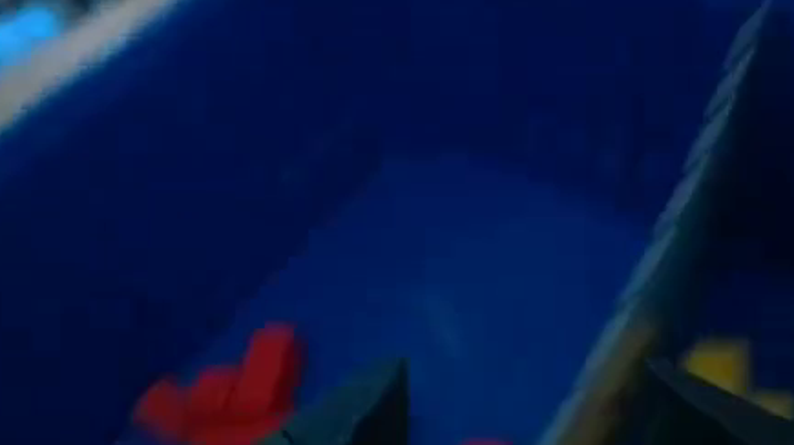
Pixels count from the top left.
is the red block at column 272, row 365 thinner than 0.019 meters across
Yes or no? No
What depth would a depth sensor at the camera report for the red block at column 272, row 365? (in m) 0.399 meters
How long would the red block at column 272, row 365 be if I held it up to a ruler? (in m) 0.064 meters
